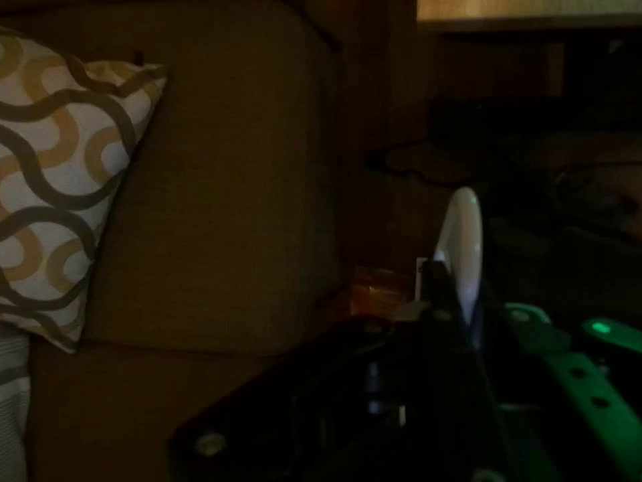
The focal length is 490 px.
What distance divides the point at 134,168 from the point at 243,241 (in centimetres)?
21.8

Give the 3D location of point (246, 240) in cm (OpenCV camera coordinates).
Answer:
(-11.4, 0.0, 76.8)

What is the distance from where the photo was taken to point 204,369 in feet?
2.584

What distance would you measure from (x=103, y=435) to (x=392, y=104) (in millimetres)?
933

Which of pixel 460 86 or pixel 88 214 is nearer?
pixel 88 214

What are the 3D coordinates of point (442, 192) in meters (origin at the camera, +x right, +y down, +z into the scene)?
(0.301, -0.120, 1.193)

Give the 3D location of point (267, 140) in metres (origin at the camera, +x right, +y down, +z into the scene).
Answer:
(-0.081, -0.154, 0.760)

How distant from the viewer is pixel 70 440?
85.5cm

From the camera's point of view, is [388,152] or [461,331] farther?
[388,152]

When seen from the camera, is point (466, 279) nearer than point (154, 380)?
Yes

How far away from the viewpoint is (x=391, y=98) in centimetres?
122.1

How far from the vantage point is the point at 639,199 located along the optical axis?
1.072 meters

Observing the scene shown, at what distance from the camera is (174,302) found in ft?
2.620

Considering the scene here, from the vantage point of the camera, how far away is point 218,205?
30.65 inches

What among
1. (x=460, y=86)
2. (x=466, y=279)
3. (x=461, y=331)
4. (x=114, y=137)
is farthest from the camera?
(x=460, y=86)

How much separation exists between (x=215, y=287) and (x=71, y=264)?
0.685 ft

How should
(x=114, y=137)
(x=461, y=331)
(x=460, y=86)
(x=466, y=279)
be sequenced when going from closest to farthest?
(x=461, y=331), (x=466, y=279), (x=114, y=137), (x=460, y=86)

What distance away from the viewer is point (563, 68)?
3.649ft

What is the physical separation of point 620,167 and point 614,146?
0.053 metres

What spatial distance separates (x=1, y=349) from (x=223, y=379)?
0.356 meters

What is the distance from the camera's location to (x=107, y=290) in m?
0.831

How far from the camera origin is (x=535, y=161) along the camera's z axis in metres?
1.147

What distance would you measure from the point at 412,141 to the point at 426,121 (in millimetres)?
60
